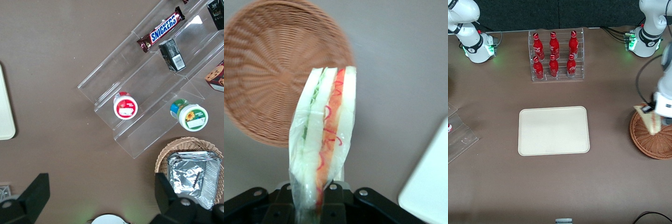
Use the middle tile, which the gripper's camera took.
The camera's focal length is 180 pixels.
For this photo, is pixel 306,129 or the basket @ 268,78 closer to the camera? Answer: pixel 306,129
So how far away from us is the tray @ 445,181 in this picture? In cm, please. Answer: 43.1
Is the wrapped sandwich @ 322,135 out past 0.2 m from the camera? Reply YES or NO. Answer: NO
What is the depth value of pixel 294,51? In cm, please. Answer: 38.7
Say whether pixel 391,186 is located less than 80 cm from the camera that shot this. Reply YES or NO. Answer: YES
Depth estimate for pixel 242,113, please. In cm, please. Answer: 39.6
